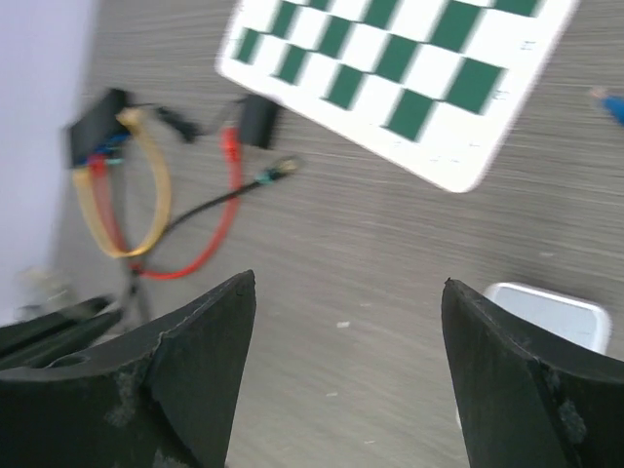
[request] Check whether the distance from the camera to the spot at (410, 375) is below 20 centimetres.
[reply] No
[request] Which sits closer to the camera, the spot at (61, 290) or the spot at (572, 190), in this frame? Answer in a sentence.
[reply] Comparing how far the spot at (61, 290) and the spot at (572, 190) are from the camera, the nearer is the spot at (572, 190).
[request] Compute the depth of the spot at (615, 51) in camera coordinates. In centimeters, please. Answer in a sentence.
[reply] The distance between the lens and the spot at (615, 51) is 24.7 centimetres.
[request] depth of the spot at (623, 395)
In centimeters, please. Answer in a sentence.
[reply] Looking through the camera, the spot at (623, 395) is about 4.5 centimetres away.
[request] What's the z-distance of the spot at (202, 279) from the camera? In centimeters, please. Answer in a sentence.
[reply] From the look of it, the spot at (202, 279) is 48.8 centimetres from the camera.
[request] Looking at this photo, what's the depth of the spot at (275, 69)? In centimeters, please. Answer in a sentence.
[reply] The distance from the camera to the spot at (275, 69) is 43.5 centimetres.
